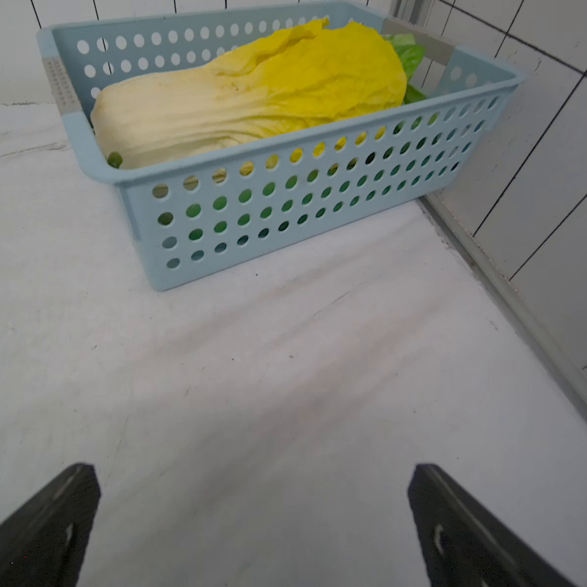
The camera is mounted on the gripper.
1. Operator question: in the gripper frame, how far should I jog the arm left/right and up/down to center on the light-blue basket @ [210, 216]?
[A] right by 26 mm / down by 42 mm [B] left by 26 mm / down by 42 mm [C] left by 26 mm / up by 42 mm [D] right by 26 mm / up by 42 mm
C
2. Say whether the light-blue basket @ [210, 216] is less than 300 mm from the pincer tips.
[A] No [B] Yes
B
